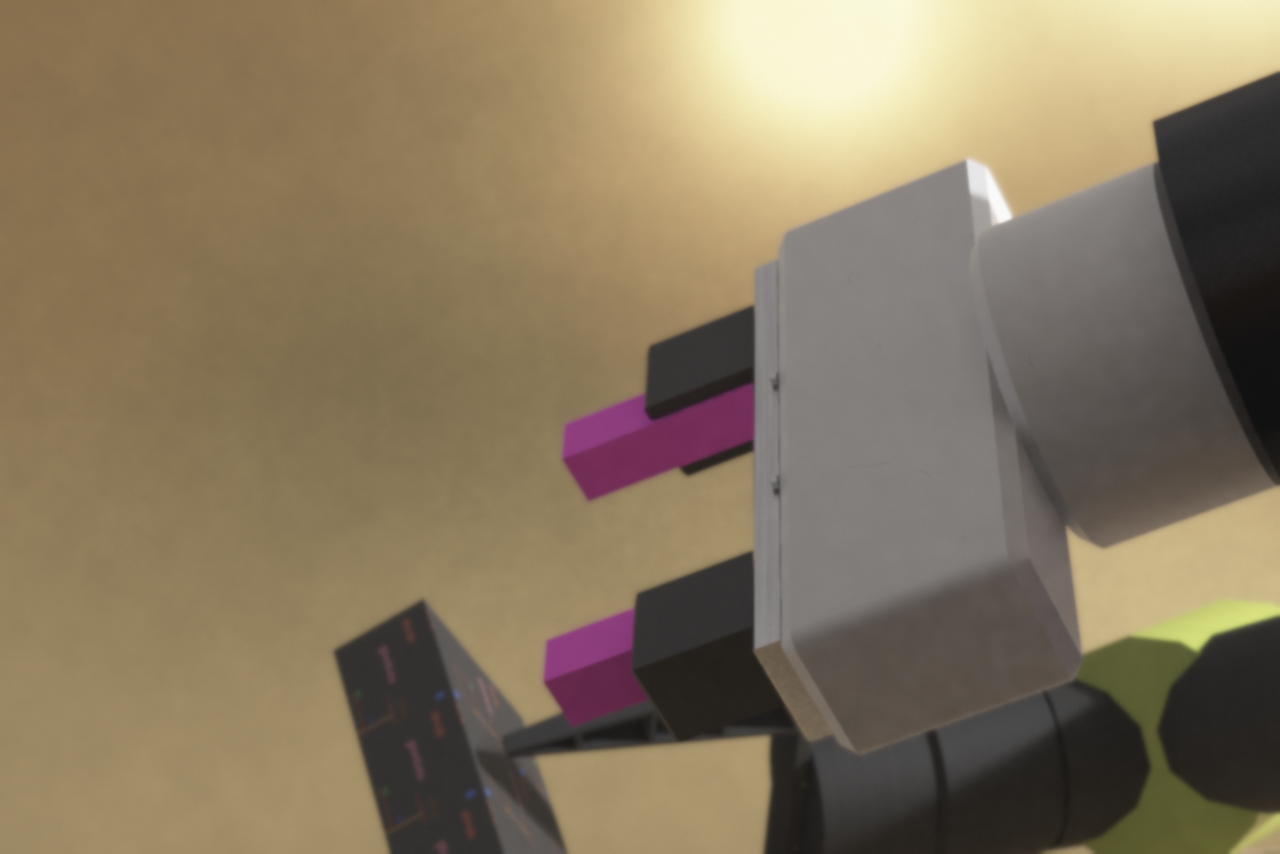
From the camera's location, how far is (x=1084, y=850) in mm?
4083

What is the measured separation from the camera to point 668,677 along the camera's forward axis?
585 millimetres

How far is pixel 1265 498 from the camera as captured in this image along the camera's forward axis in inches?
159.47

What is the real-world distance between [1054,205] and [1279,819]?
0.72 meters

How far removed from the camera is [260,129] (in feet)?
12.87

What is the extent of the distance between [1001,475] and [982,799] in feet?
2.23

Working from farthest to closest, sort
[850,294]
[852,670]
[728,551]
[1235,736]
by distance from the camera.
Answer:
[728,551]
[1235,736]
[850,294]
[852,670]

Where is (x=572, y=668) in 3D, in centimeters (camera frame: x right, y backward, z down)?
(-1.2, -59.9, 4.5)

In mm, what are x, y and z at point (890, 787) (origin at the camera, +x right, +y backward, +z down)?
(95, -1224, 136)

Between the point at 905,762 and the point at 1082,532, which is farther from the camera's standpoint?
the point at 905,762

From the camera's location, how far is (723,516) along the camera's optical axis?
400.9cm

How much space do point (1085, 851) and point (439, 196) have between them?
1.16 m

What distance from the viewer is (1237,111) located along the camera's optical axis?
22.71 inches

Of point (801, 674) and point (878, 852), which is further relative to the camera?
point (878, 852)

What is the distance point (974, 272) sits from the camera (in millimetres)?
593

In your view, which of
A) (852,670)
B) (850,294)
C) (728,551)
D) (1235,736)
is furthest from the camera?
(728,551)

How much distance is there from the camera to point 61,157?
3910 millimetres

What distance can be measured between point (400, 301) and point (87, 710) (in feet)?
2.08

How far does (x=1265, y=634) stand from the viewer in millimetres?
1183

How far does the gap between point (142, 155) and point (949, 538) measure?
3.44m

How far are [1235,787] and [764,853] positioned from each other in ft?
0.62

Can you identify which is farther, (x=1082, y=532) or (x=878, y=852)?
(x=878, y=852)

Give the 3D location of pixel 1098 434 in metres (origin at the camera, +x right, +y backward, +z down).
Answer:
(0.082, -0.577, 0.001)
